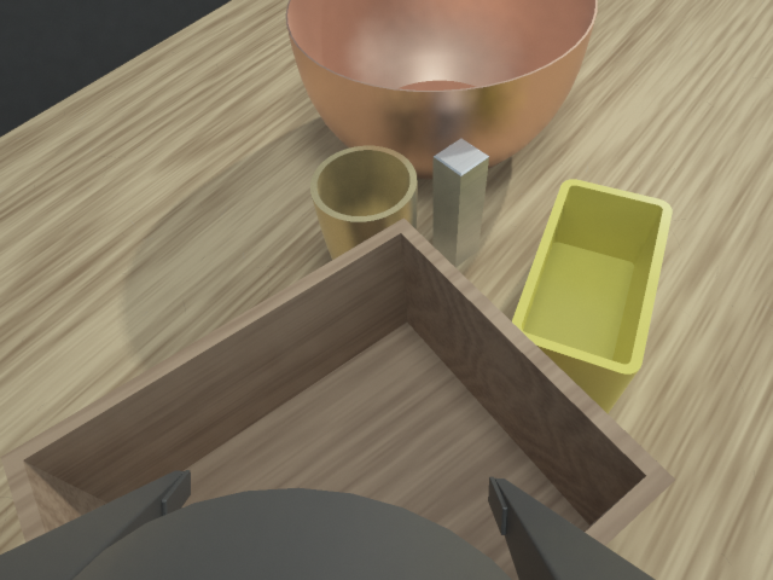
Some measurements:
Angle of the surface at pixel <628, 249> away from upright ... 0°
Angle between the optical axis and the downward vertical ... 35°
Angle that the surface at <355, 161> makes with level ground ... 90°
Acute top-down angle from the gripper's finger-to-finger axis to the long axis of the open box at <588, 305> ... 67°
